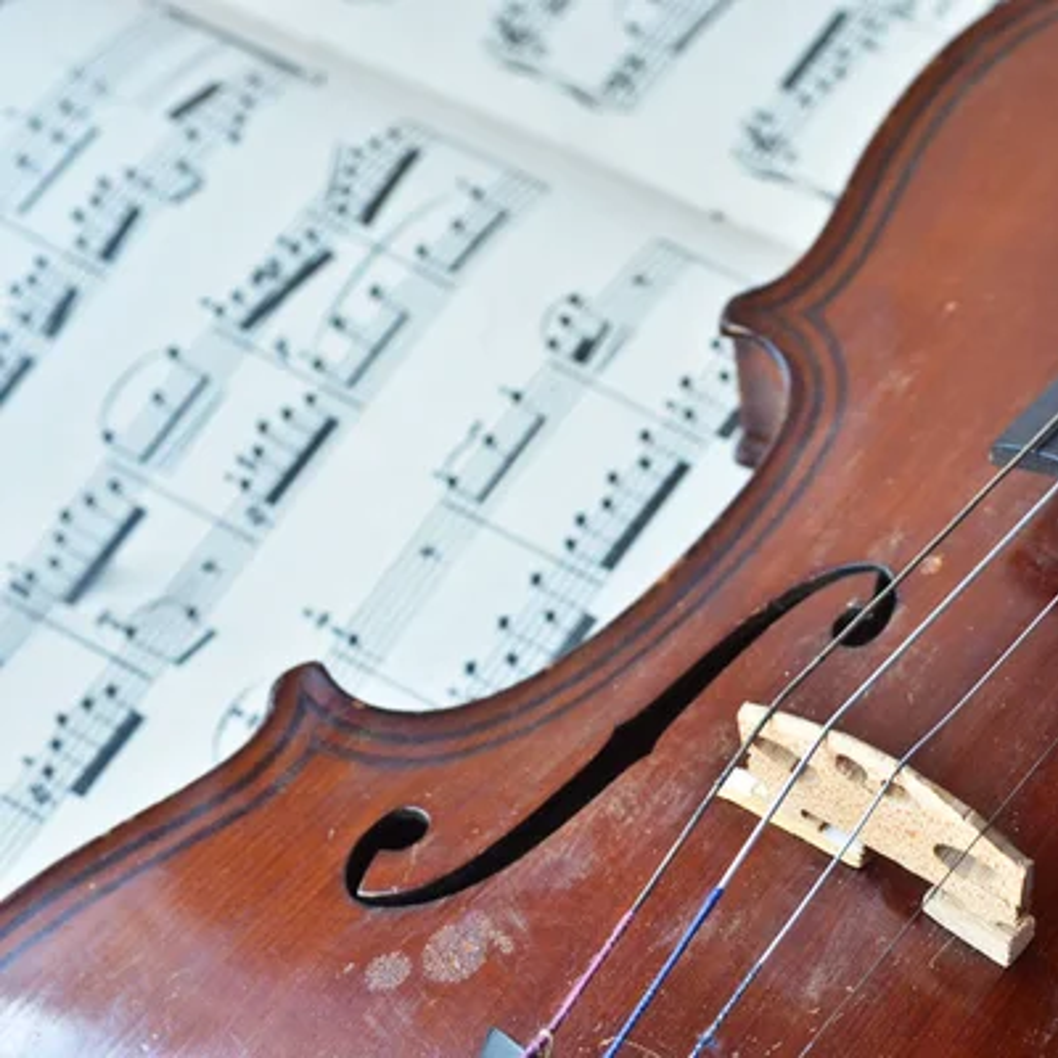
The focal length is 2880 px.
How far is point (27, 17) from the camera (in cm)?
48.2
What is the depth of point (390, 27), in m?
0.475
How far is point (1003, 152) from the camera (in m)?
0.397
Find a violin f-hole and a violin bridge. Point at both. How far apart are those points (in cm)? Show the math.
Violin f-hole: at (614, 749), depth: about 33.9 cm
Violin bridge: at (892, 831), depth: about 32.1 cm
Offset across the image: about 3.3 cm
Depth offset = 33.9 - 32.1 = 1.8 cm
Total distance = sqrt(offset across the image^2 + depth offset^2) = sqrt(3.3^2 + 1.8^2) = 3.8 cm
